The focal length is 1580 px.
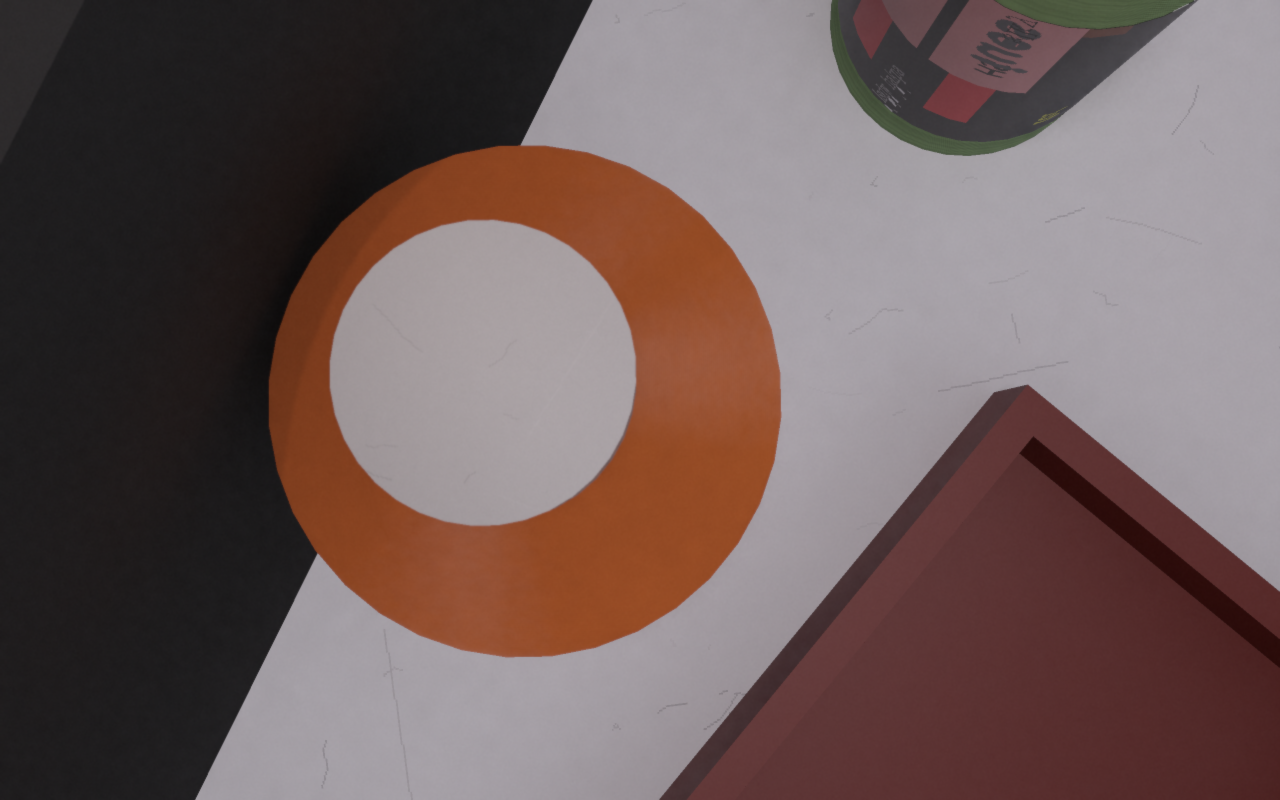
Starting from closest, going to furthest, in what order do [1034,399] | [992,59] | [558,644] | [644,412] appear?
[644,412]
[558,644]
[992,59]
[1034,399]

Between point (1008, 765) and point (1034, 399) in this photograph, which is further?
point (1008, 765)

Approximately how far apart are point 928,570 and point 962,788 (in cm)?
4.6

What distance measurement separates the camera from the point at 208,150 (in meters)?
0.163

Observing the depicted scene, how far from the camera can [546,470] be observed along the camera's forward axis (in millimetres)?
155

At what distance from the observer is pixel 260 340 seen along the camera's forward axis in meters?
0.217

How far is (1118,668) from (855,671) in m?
0.056

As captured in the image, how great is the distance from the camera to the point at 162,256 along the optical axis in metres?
0.165

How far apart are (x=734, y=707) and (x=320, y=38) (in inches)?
7.81

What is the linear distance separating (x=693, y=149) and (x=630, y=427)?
0.176 meters

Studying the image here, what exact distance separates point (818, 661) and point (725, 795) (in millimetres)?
32

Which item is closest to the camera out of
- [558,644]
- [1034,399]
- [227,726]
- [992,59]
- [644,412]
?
[644,412]

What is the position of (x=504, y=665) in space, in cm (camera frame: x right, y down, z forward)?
(-2.9, 5.7, 33.9)

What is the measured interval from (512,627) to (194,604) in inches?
2.93

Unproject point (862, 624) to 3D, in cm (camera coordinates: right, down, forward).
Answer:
(4.3, 4.4, 30.9)

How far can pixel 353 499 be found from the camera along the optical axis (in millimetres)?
192

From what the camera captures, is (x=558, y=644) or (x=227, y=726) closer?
(x=558, y=644)

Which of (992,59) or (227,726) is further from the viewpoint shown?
(227,726)

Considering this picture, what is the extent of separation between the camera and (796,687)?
30.9 centimetres

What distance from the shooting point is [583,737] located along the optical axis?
1.109 feet

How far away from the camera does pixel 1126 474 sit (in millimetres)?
311

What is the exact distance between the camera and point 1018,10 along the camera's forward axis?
0.245 meters

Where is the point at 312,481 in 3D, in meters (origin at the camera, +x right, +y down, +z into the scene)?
(-0.041, 0.010, 0.201)
